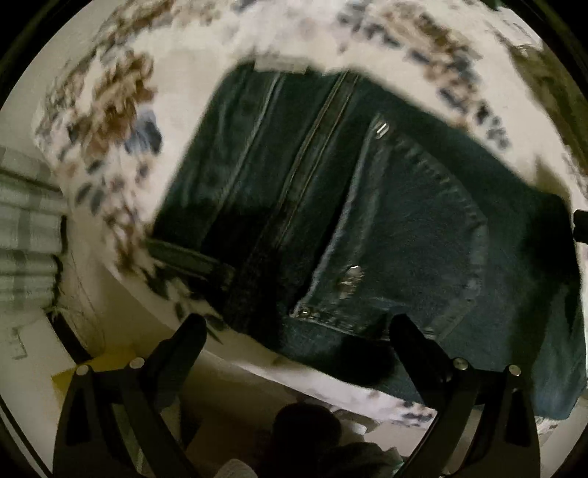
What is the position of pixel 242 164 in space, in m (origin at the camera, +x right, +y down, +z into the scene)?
(-0.029, -0.046, 0.115)

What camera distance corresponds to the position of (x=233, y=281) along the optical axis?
117 mm

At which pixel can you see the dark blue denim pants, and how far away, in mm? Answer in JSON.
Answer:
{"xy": [368, 227], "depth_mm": 110}

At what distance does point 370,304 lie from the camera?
0.110m

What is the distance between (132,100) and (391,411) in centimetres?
33.3

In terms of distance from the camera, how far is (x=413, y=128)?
102mm

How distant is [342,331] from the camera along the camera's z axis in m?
0.112

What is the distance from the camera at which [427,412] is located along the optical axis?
0.395 feet

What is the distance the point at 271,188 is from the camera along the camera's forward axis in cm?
11.2

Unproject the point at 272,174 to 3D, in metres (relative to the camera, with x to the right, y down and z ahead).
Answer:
(-0.012, -0.038, 0.112)

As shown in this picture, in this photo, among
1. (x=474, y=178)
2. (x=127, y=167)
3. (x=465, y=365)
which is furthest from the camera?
(x=127, y=167)

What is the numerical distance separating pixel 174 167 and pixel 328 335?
137mm

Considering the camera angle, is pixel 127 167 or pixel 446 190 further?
pixel 127 167

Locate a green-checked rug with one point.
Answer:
(26,235)

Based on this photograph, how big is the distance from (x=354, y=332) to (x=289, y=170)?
0.091 meters

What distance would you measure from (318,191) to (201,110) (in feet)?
0.326

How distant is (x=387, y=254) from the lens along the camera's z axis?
0.110m

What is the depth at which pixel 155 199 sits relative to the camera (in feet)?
0.408
